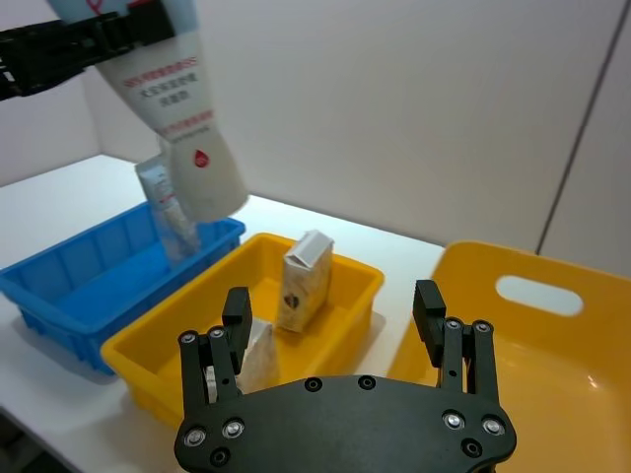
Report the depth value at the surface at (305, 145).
It's about 66.2 cm away.
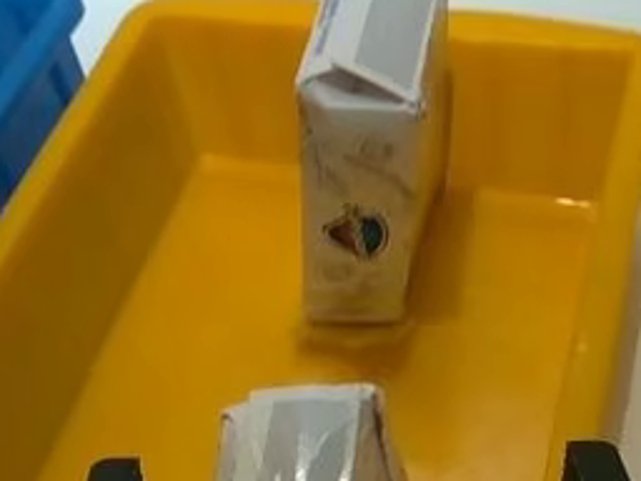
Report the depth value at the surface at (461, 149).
It's about 35.1 cm away.
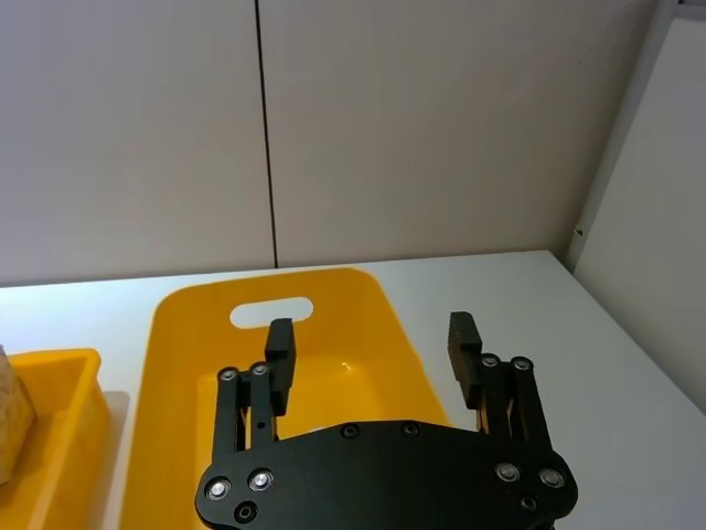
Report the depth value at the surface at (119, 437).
It's about 39.6 cm away.
